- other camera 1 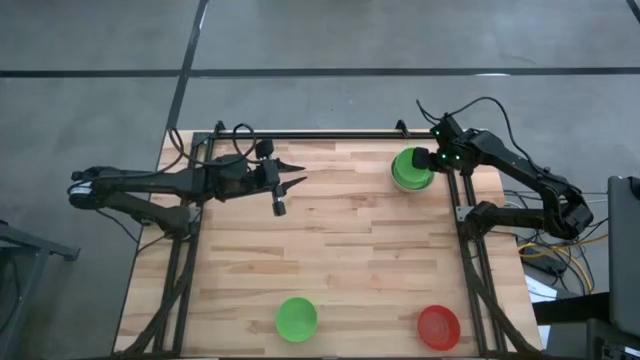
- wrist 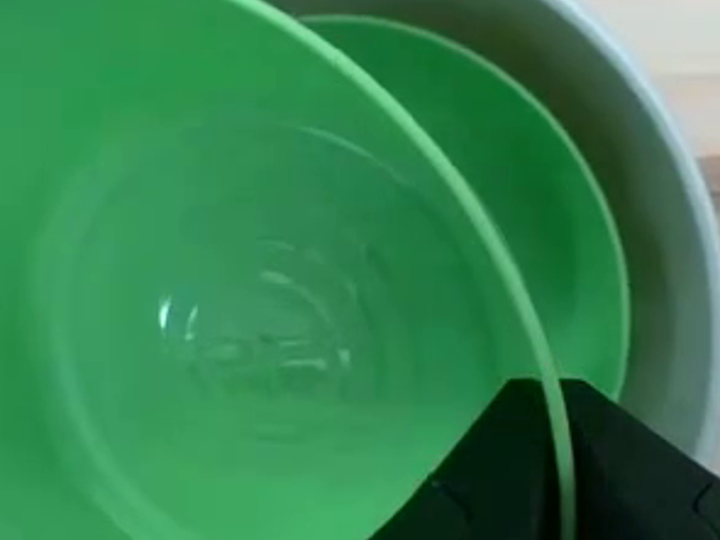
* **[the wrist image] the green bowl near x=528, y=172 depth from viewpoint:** 154 millimeters.
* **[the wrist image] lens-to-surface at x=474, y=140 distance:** 156 millimeters.
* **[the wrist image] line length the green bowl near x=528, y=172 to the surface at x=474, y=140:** 12 millimeters.
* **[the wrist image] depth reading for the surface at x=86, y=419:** 149 millimeters.
